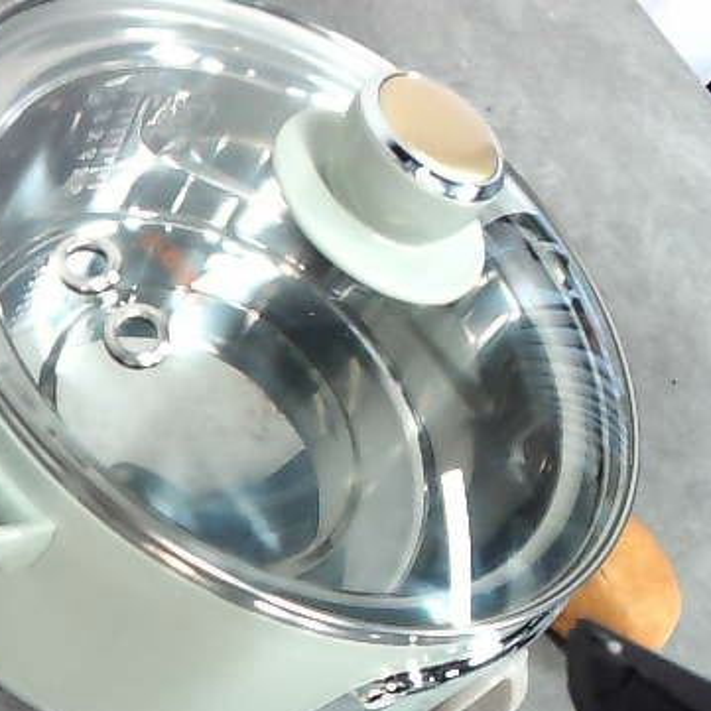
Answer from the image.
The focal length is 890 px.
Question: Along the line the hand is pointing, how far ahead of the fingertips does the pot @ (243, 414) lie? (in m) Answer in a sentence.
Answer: Counting only the direction the gripper points, the pot @ (243, 414) is ahead of the jaw tips by 0.26 m.

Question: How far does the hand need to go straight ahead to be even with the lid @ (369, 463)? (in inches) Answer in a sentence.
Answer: Projected onto the approach axis, the distance from the fingertips to the lid @ (369, 463) comes to 10 in.

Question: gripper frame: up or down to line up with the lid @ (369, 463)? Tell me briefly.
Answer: Shift down.

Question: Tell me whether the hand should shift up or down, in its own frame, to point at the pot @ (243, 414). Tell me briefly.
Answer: The gripper should go down.

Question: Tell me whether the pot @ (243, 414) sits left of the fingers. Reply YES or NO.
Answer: YES

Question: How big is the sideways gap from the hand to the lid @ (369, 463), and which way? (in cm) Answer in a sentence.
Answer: Laterally, the lid @ (369, 463) lies away from the gripper tips by 4 cm to the right.

